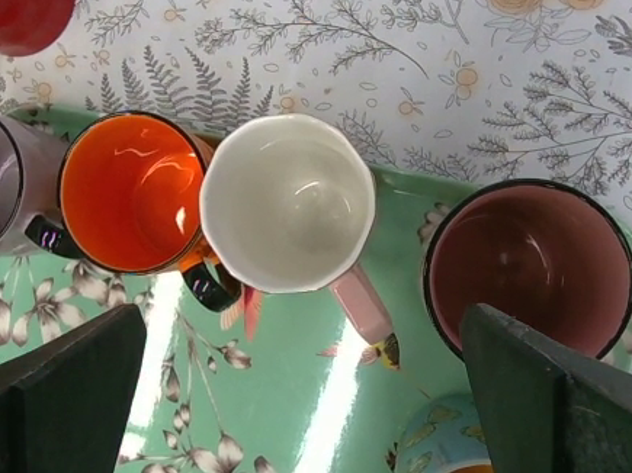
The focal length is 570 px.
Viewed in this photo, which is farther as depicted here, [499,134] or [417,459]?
[499,134]

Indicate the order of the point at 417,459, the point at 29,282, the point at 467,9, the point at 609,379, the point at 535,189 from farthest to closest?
the point at 29,282 > the point at 467,9 > the point at 417,459 > the point at 535,189 > the point at 609,379

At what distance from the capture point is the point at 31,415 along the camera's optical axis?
8.9 centimetres

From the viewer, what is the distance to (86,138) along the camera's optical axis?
1.005 feet

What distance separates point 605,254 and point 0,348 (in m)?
0.40

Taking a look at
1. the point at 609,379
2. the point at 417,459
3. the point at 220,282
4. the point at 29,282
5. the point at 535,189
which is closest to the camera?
the point at 609,379

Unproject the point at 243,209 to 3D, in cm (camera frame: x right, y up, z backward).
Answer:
(-3.8, 1.4, -29.9)

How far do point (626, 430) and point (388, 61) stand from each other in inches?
13.03

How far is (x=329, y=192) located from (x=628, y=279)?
18.0 centimetres

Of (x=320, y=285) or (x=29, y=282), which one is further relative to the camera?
(x=29, y=282)

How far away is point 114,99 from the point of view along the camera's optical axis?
0.40 meters

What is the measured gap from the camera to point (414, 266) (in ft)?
1.19

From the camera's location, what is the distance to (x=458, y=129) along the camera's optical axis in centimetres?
36.6

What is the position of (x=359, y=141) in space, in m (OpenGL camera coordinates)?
(0.028, 0.062, -0.375)

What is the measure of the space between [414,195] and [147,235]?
7.03 inches

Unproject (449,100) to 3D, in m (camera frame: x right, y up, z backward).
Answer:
(0.086, 0.087, -0.367)

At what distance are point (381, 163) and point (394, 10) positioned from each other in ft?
0.33

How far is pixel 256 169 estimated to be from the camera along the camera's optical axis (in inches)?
11.78

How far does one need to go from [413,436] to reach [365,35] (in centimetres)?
25.4

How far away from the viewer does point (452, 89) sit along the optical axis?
367 mm

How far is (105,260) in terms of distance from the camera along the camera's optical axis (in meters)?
0.31

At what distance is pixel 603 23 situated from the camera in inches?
13.96

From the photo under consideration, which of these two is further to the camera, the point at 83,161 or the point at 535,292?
the point at 535,292
